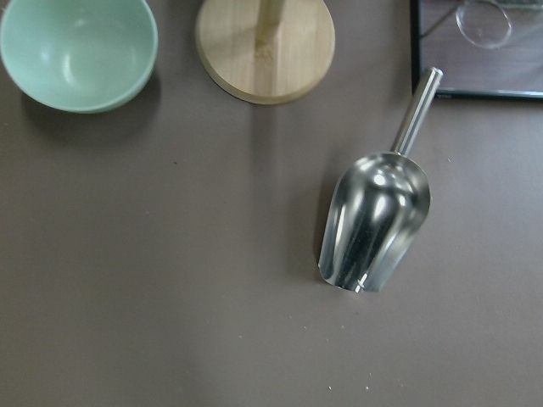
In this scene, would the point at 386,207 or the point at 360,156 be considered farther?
the point at 360,156

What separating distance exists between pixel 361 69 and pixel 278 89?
100 millimetres

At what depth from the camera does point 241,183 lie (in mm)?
409

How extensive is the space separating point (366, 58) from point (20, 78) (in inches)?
13.50

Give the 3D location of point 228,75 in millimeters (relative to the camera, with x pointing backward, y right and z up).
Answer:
(-406, -45, 132)

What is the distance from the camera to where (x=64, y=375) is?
0.374 m

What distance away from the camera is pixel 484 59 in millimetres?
443

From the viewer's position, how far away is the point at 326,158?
1.384 feet

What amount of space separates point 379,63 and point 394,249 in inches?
8.18

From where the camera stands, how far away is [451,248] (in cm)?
42.9

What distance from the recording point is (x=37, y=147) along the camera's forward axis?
0.389 metres

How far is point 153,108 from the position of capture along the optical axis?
405 millimetres

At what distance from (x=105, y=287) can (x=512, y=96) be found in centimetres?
48.6

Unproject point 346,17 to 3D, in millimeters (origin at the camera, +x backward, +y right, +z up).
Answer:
(-439, 83, 207)

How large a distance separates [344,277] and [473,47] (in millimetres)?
300

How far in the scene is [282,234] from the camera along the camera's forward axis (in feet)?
1.342

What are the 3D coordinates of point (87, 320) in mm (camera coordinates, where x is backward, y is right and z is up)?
(-380, -179, -115)

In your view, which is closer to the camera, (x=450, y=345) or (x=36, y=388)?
(x=36, y=388)

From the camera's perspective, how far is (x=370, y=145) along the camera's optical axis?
429 millimetres

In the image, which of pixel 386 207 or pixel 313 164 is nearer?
pixel 386 207

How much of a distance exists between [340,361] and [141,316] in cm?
20.7
